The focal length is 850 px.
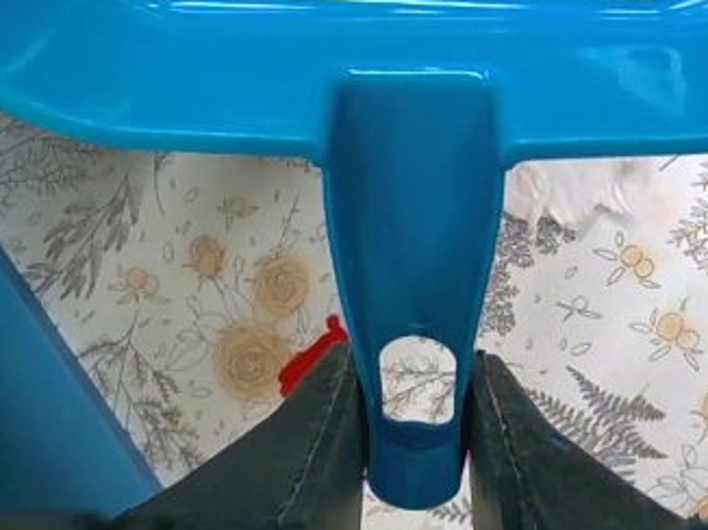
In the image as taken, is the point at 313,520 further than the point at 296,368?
No

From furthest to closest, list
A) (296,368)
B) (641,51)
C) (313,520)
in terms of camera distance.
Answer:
(296,368) > (641,51) > (313,520)

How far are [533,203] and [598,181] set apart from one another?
3.1 cm

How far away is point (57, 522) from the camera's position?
1.38 inches

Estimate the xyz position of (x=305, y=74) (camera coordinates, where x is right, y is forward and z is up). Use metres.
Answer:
(-0.005, 0.097, 0.021)

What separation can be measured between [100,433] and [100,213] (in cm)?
10.8

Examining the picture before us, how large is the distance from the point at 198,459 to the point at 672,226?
0.833 ft

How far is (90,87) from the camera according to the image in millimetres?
95

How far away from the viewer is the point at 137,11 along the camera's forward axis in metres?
0.107

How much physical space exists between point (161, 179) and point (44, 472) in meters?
0.159

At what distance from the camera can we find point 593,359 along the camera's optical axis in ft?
1.257

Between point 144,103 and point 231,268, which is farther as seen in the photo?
point 231,268

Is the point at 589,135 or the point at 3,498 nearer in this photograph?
the point at 589,135

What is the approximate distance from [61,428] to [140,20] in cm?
36.8

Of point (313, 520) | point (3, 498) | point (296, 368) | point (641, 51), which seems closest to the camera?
point (313, 520)

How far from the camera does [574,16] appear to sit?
0.104 meters

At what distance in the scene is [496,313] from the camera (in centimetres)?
39.2

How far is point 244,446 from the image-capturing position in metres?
0.100

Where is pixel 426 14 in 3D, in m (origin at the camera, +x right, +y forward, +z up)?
(0.009, 0.105, 0.031)

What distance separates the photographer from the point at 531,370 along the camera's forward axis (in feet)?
1.280

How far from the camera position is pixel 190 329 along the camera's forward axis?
426mm

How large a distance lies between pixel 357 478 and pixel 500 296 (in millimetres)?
309

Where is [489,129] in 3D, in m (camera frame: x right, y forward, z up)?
(0.015, 0.093, 0.015)
